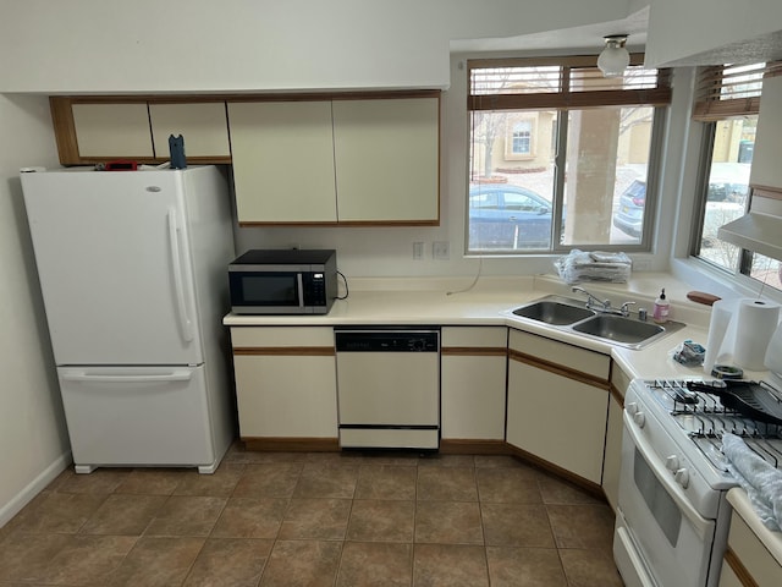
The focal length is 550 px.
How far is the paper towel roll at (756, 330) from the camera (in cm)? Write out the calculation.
Edges: (760, 300), (750, 370)
Actual span ~ 27.0 cm
Apparent span = sqrt((760 - 750)**2 + (370 - 300)**2) = 71 px
Depth = focal length * actual span / apparent span = 550 * 27.0 / 71 = 209.2 cm
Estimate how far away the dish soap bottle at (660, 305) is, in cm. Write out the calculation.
Edges: (664, 287), (659, 323)
Actual span ~ 17.6 cm
Apparent span = sqrt((664 - 659)**2 + (323 - 287)**2) = 36 px
Depth = focal length * actual span / apparent span = 550 * 17.6 / 36 = 268.9 cm
